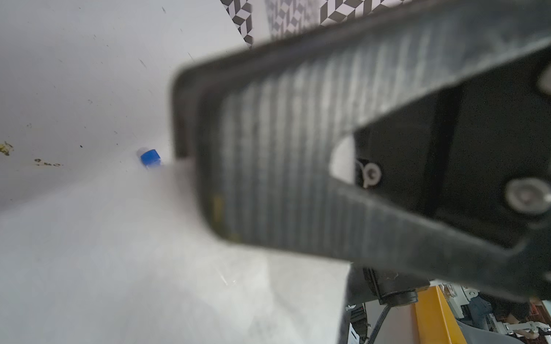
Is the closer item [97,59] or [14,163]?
[14,163]

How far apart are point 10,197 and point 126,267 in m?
0.17

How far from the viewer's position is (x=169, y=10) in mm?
389

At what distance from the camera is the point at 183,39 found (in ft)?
1.28

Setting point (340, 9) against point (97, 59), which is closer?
point (97, 59)

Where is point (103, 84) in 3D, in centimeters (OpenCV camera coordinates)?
(-17.7, -8.4, 24.8)

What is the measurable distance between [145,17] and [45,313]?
34.4 centimetres

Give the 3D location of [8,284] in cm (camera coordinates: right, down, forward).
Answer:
(-16.3, 6.4, 14.6)

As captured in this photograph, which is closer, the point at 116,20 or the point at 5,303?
the point at 5,303

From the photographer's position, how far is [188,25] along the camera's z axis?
0.42 m

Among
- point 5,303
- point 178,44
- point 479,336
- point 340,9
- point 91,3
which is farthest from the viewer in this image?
point 479,336

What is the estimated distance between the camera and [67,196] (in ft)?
0.61

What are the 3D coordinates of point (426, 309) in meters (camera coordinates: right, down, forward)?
(0.373, 0.319, 0.616)

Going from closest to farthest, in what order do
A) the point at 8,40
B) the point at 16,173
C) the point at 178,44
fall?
the point at 16,173
the point at 8,40
the point at 178,44

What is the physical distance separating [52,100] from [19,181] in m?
0.07

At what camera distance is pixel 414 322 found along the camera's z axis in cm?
62.9

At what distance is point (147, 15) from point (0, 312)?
1.148 ft

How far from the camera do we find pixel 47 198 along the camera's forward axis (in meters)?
0.18

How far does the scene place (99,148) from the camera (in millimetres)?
220

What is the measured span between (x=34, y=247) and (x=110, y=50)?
20.8 cm

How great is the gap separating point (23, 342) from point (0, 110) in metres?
0.15

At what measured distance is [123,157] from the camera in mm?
234

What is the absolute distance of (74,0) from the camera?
0.853ft
